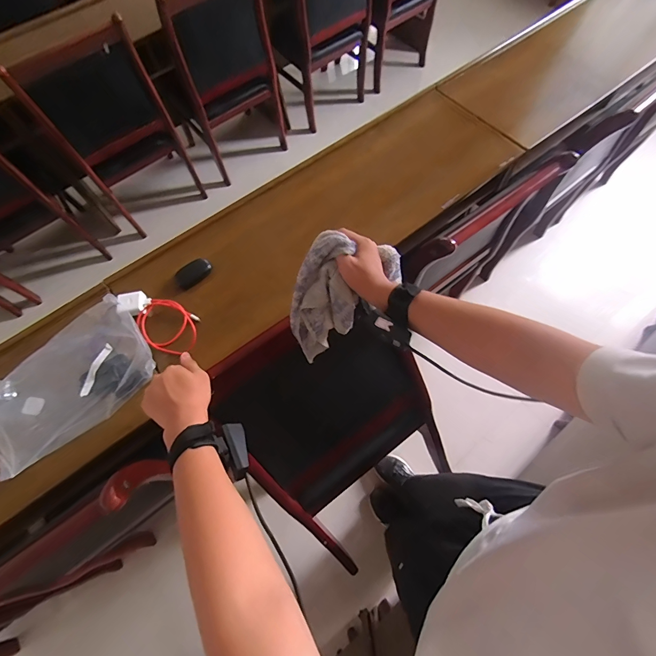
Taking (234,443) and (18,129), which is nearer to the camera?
(234,443)

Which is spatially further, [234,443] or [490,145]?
[490,145]

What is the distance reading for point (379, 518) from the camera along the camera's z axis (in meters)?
1.24

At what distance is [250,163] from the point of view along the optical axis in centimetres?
198.7

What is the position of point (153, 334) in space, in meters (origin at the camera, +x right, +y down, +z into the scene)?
(-0.410, 0.014, 0.814)

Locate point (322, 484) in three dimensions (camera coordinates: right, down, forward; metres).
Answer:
(-0.014, 0.395, 0.875)

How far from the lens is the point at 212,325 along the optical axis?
0.84m

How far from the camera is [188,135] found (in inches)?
74.78

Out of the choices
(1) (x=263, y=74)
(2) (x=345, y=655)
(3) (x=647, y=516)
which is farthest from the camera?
(1) (x=263, y=74)

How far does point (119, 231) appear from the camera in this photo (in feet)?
5.82

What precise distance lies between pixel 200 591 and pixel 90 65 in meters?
1.85

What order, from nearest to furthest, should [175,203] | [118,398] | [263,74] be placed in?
[118,398] < [263,74] < [175,203]

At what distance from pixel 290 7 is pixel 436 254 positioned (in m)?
1.54

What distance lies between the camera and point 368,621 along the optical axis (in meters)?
1.10

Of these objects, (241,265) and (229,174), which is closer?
(241,265)

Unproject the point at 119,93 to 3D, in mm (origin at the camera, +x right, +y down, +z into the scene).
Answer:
(-876, -988, 1456)

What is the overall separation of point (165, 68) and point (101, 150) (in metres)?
0.42

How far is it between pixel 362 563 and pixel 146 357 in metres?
1.00

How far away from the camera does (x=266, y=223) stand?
1008 mm

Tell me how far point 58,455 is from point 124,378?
0.23m

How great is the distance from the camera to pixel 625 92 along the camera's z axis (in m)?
1.53

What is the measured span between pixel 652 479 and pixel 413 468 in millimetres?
1102

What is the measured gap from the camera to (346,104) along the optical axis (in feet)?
6.96
